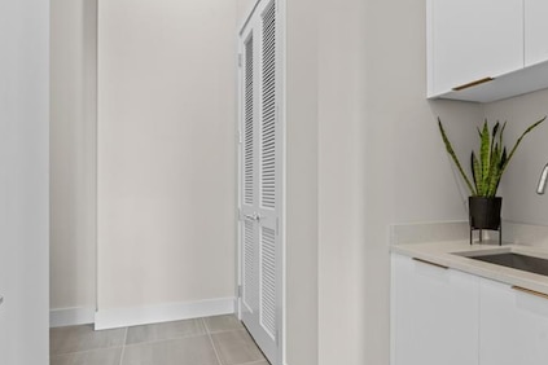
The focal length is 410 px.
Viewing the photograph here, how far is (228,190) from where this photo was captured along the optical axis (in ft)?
11.5

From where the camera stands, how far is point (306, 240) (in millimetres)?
1833

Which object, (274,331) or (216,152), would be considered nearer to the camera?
(274,331)

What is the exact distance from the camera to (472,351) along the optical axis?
1328mm

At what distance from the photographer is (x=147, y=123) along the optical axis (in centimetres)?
332

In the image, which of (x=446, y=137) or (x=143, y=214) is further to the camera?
(x=143, y=214)

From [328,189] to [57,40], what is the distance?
2.72 meters

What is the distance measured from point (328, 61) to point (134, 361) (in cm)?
209

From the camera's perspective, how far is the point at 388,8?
181 centimetres

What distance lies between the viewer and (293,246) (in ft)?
6.59

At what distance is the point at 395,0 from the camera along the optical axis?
183 cm

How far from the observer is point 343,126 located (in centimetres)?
173

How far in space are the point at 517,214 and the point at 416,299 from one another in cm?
70

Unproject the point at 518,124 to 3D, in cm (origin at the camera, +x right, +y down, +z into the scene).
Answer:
(115, -27, 183)

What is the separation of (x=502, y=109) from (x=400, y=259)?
2.98ft

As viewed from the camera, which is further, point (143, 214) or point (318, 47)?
point (143, 214)

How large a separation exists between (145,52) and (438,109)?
7.81 feet

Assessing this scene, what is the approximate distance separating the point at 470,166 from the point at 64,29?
3.13 meters

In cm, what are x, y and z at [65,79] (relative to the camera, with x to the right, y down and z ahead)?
(-160, -79, 332)

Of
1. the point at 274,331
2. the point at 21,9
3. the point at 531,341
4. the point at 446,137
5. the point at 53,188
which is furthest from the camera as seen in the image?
the point at 53,188

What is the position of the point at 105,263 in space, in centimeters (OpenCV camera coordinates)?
(-126, 61, 318)

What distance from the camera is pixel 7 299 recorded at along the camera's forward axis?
142 centimetres

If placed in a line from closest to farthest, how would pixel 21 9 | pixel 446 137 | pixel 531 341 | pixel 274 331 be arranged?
pixel 531 341, pixel 21 9, pixel 446 137, pixel 274 331
